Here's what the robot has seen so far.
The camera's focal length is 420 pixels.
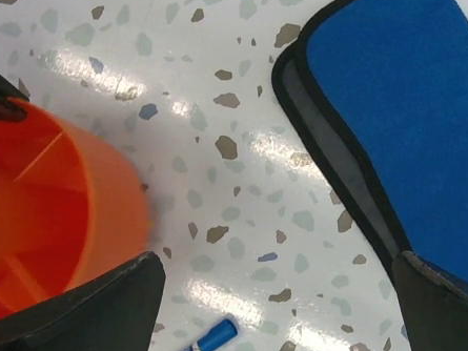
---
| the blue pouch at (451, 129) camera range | 31.0 cm. |
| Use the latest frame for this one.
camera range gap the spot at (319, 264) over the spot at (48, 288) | 7.5 cm. |
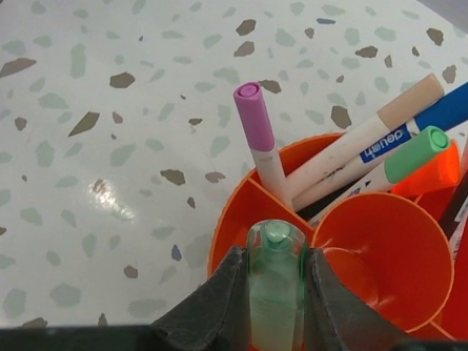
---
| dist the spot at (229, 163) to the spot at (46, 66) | 16.2 cm. |
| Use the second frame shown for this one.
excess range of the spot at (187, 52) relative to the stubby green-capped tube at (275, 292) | 21.1 cm. |
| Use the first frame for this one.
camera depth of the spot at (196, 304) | 34.1 cm. |
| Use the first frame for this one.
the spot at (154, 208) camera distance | 34.9 cm. |
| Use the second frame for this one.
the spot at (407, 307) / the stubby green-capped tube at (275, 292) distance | 8.0 cm. |
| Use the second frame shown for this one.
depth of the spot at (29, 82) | 33.7 cm. |
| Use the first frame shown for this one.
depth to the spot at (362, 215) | 32.2 cm. |
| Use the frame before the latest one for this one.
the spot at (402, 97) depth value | 31.7 cm. |
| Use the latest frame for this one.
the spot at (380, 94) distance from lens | 33.7 cm. |
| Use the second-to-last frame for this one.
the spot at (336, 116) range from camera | 32.5 cm. |
